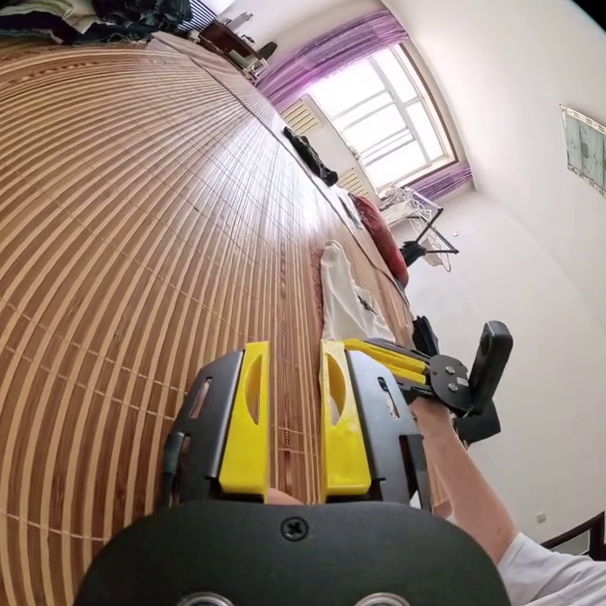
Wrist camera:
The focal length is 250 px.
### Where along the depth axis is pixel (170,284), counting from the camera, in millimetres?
Maybe 217 millimetres.

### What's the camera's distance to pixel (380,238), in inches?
68.7 inches or so.

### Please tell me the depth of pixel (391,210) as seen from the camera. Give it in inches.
Looks like 143.5 inches.

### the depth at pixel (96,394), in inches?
The depth is 4.7 inches.

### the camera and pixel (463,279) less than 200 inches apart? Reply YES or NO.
YES

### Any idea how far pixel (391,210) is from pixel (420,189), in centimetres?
Roughly 110.6 centimetres.

